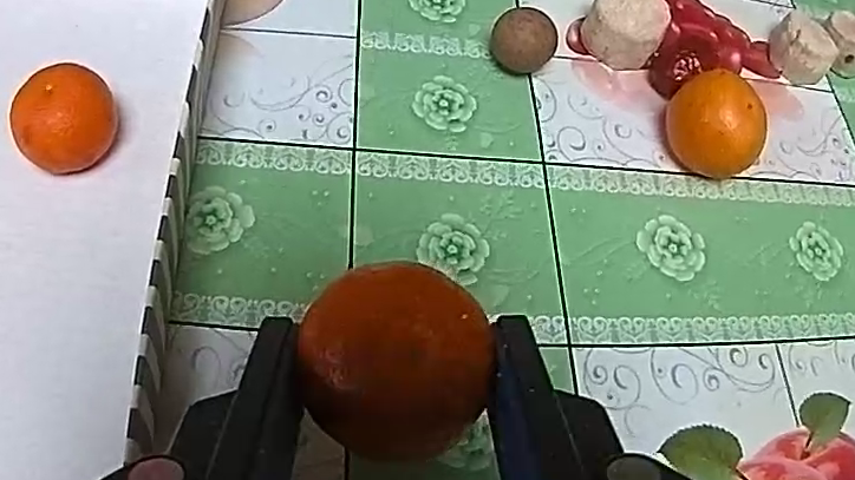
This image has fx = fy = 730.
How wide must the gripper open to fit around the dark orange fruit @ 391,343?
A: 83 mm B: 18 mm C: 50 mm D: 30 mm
D
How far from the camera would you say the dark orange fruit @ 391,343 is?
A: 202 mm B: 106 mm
B
